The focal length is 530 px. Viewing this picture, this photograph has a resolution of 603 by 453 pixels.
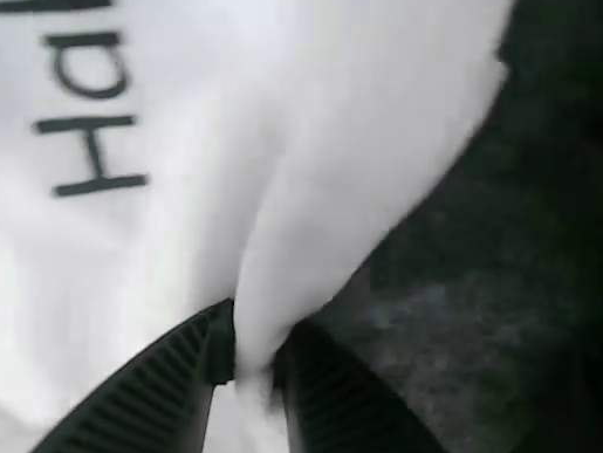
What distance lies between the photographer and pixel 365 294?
0.125m

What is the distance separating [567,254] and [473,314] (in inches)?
0.97

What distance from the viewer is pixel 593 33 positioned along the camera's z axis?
0.098 metres

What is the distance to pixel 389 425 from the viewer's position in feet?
0.298

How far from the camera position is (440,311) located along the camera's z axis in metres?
0.128

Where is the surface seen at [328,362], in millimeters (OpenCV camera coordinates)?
(5, 28, 108)

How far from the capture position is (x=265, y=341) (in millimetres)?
125

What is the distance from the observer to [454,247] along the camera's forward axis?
119 millimetres

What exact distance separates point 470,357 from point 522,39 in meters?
0.076

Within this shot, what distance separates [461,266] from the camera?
0.122m

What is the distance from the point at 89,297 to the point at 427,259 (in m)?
0.081

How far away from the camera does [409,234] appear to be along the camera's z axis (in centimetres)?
11.6

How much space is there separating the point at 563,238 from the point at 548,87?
3.4 centimetres

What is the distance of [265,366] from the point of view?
0.411 feet

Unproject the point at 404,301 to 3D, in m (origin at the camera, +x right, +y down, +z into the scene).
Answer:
(0.025, 0.018, 0.126)

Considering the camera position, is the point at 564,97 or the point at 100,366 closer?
the point at 564,97

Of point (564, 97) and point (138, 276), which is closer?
point (564, 97)

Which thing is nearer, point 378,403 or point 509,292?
point 378,403

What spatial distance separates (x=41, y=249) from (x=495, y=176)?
0.102m

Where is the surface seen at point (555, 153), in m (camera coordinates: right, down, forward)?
(0.051, -0.015, 0.109)
